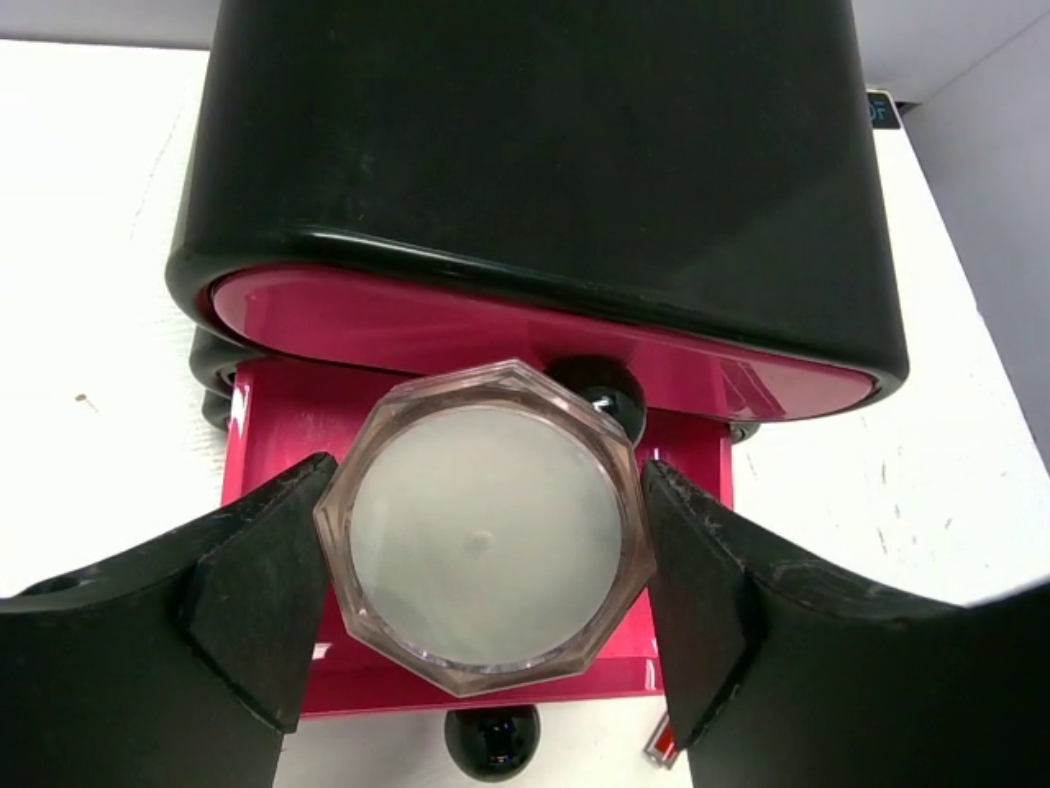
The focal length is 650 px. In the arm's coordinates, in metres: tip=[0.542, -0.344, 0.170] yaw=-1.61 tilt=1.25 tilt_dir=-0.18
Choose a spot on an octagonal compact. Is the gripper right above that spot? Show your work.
Octagonal compact: pixel (484, 524)
Spot straight below the gripper: (489, 472)
Error right in the picture ≈ -0.007 m
Error up in the picture ≈ -0.015 m
Picture right, in the arm's axes = (cos(yaw), sin(yaw)) = (cos(-1.61), sin(-1.61)) = (-0.039, -0.999)
Picture up, in the arm's axes = (-sin(yaw), cos(yaw)) = (0.999, -0.039)
Move = error right × picture right + error up × picture up = -0.007 × (-0.039, -0.999) + (-0.015) × (0.999, -0.039) = (-0.015, 0.008) m
New position = tip + move = (0.542, -0.344) + (-0.015, 0.008) = (0.527, -0.336) m
Distance to move = √((-0.015)² + 0.008²) = 0.017 m
Lined up (within 0.02 m)? 0.017 < 0.02, so yes
